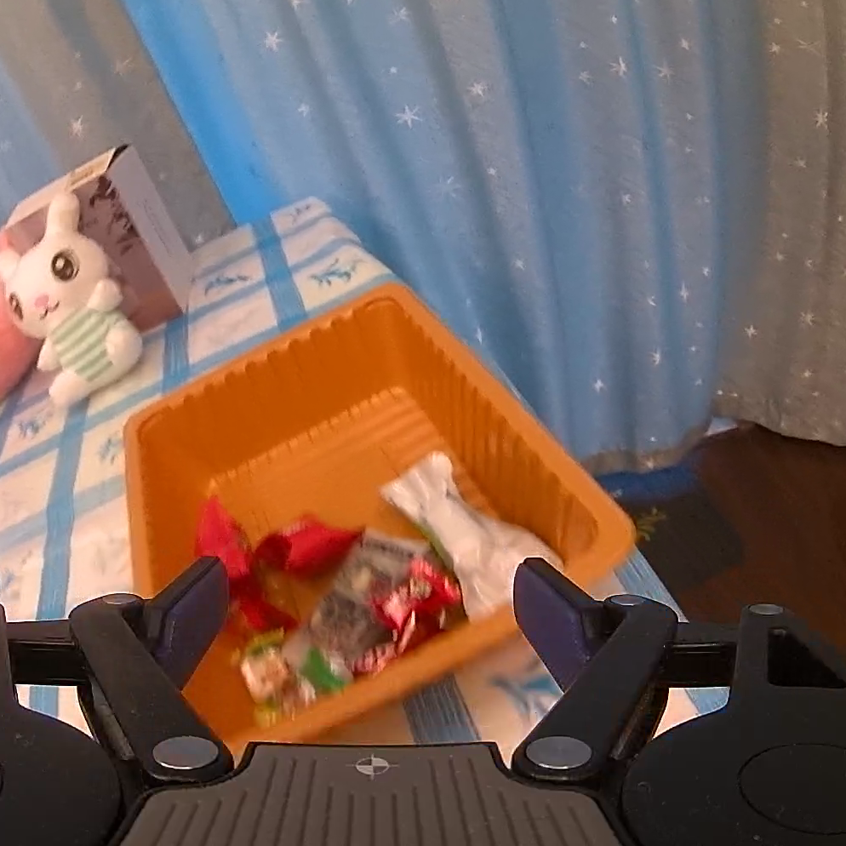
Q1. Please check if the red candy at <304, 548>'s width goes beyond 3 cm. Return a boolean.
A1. True

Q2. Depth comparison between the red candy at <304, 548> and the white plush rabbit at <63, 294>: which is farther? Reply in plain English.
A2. Of the red candy at <304, 548> and the white plush rabbit at <63, 294>, the more distant from the viewpoint is the white plush rabbit.

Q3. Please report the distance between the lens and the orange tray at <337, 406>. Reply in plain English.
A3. From the lens, the orange tray at <337, 406> is about 45.9 cm away.

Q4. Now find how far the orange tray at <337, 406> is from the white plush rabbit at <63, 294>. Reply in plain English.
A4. The distance from the white plush rabbit at <63, 294> to the orange tray at <337, 406> is 30.9 cm.

